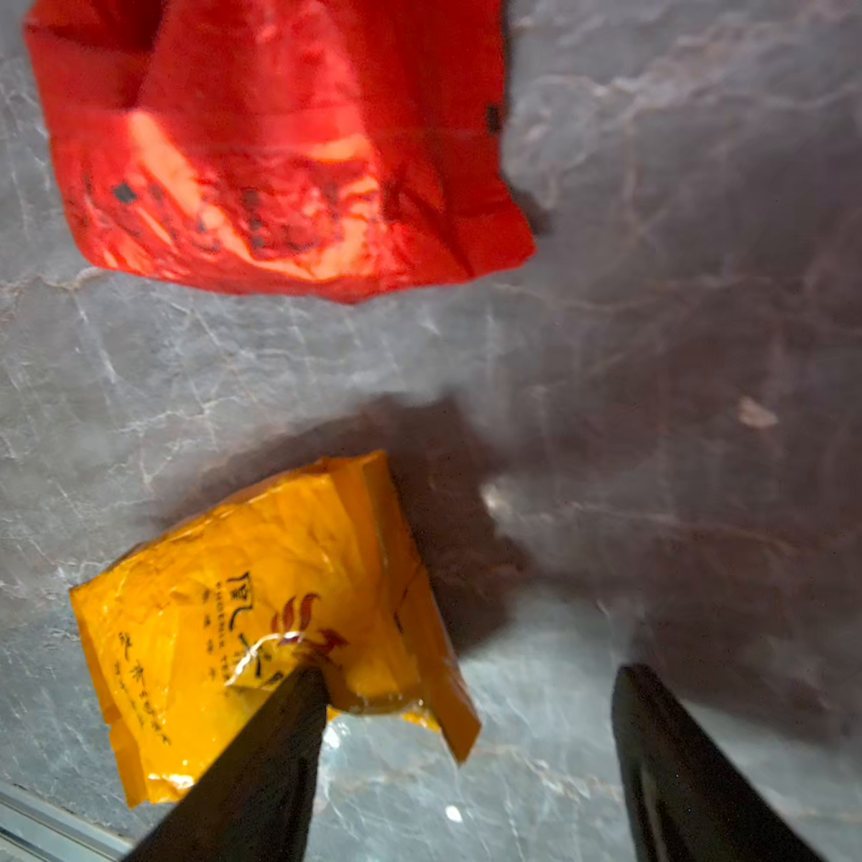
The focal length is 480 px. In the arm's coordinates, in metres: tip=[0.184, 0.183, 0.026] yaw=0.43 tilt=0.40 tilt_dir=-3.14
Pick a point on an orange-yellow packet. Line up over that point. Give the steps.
Orange-yellow packet: at (287, 582)
Spot straight below the gripper: (466, 702)
Error right in the picture: about -0.034 m
Error up in the picture: about 0.022 m
Picture right, in the arm's axes = (cos(yaw), sin(yaw)) = (cos(0.43), sin(0.43)) = (0.909, 0.417)
Picture up, in the arm's axes = (-sin(yaw), cos(yaw)) = (-0.417, 0.909)
Move = error right * picture right + error up * picture up = -0.034 * (0.909, 0.417) + 0.022 * (-0.417, 0.909) = (-0.040, 0.006) m
Target = tip + move = (0.184, 0.183) + (-0.040, 0.006) = (0.144, 0.189) m
Distance to move = sqrt((-0.040)^2 + 0.006^2) = 0.040 m
Lined up already (within 0.02 m)? 0.040 >= 0.02, so no
